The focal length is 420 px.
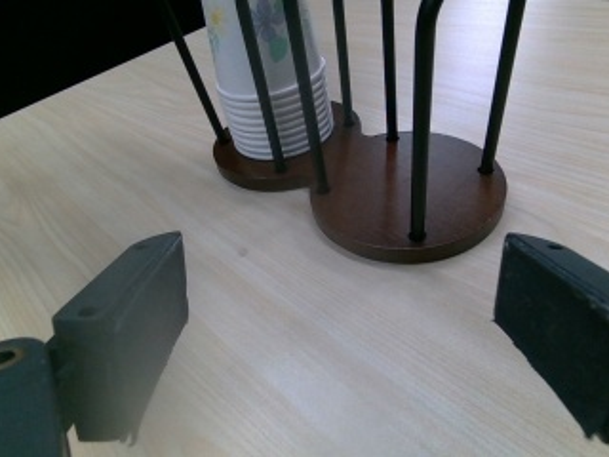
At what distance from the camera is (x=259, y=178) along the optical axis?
0.262m

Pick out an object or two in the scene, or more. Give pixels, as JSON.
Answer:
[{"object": "holder", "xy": [406, 200]}]

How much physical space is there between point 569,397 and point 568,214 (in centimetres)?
16.6

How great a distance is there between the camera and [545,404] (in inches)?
5.70

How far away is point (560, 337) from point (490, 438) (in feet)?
0.280

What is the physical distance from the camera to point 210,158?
0.312m

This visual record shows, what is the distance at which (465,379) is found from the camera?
15.6 cm

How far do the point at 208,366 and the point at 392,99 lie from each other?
18.1 cm

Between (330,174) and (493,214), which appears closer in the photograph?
(493,214)

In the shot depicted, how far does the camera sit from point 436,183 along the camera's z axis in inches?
8.94

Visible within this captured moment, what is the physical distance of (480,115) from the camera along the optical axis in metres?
0.293

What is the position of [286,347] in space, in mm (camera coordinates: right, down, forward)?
(-8, 52, 180)

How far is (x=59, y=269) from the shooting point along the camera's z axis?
9.72 inches

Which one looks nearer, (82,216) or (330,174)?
(330,174)

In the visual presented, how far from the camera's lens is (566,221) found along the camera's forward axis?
0.677 ft

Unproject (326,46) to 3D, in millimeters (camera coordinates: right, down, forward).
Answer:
(24, -199, 451)

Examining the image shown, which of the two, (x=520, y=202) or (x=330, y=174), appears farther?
(x=330, y=174)

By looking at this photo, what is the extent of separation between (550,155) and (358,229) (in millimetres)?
133
